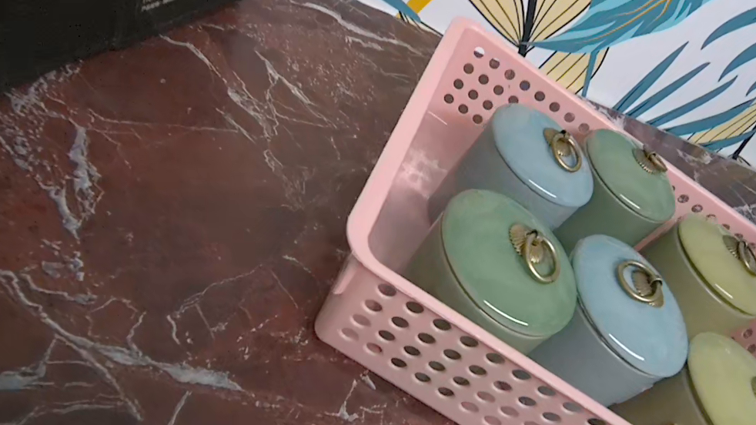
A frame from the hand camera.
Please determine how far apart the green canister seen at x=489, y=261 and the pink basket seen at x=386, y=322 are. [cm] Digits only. 5.8
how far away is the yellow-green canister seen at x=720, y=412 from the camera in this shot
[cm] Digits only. 26.7
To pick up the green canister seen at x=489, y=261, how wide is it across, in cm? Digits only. 8.2
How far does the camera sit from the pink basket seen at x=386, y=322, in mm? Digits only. 248
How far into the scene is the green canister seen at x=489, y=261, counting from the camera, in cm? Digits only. 25.5
